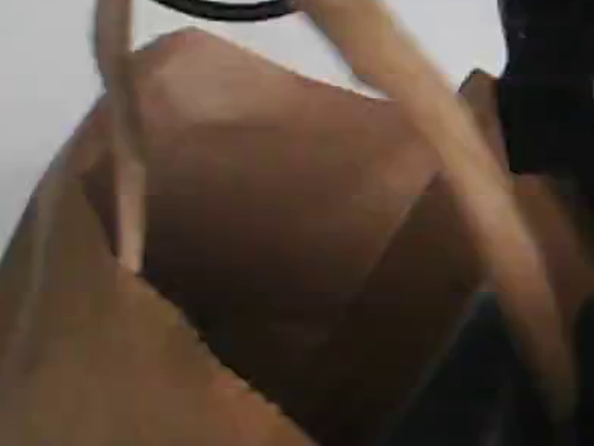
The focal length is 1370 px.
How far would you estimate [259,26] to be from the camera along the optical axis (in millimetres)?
611

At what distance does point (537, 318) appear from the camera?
107 millimetres

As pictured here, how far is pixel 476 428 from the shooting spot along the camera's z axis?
0.297 feet

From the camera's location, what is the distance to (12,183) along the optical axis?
22.34 inches

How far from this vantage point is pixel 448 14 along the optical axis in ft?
2.06
